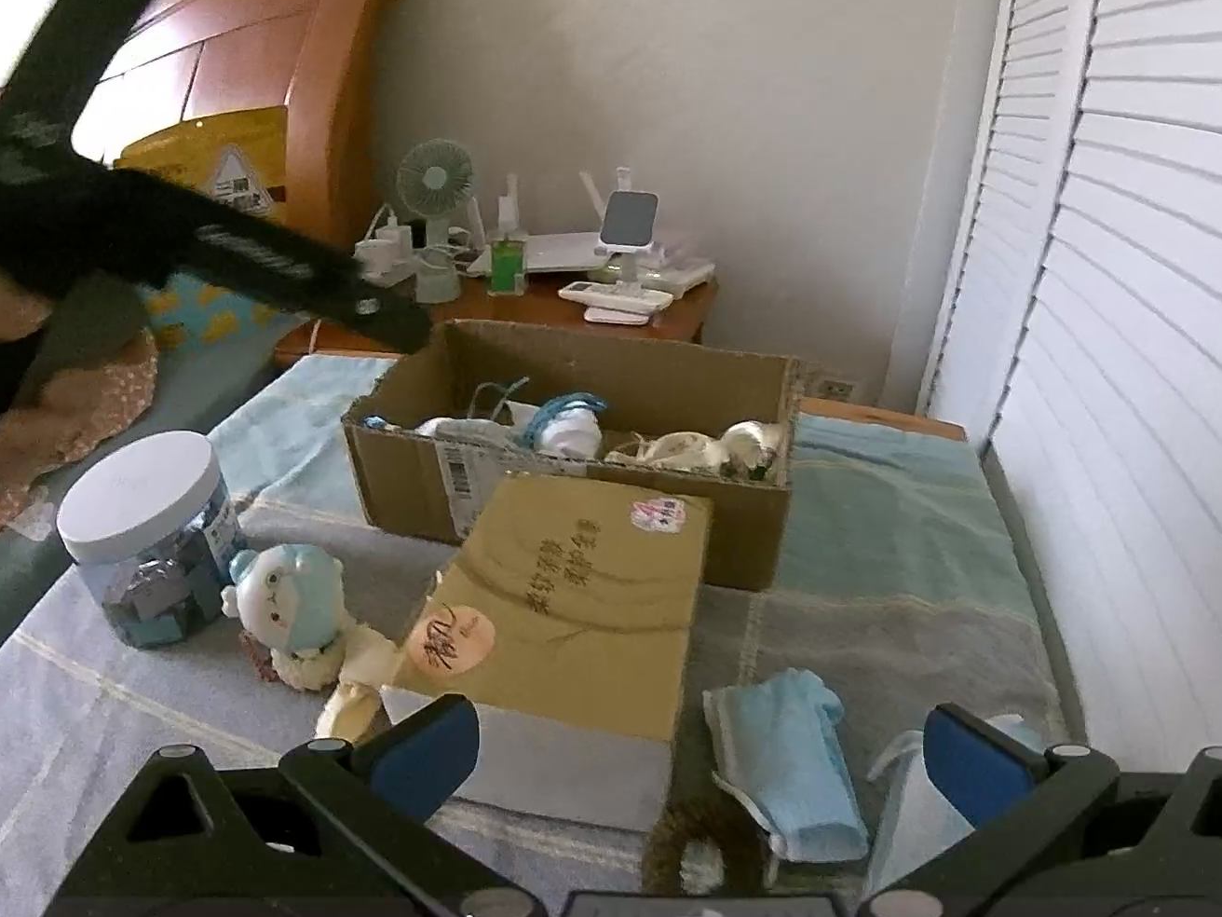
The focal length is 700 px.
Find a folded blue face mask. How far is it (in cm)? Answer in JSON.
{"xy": [793, 762], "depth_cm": 22.2}
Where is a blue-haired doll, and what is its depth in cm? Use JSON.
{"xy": [291, 595], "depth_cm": 24.2}
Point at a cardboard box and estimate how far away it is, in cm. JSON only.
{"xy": [401, 474], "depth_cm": 32.2}
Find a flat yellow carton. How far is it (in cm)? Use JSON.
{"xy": [578, 595], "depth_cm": 23.9}
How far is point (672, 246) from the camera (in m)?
0.905
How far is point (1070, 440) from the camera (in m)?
0.371
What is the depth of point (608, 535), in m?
0.267
